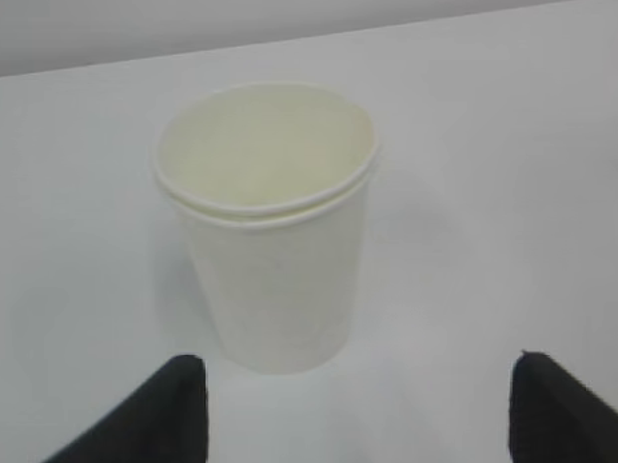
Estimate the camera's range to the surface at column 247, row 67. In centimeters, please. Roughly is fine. 43cm
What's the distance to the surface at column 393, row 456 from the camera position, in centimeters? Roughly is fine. 22cm
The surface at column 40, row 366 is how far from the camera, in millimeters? 253mm
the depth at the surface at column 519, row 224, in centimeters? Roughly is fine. 30cm
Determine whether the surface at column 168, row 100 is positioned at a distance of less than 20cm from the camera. no
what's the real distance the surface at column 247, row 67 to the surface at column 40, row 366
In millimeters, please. 244mm
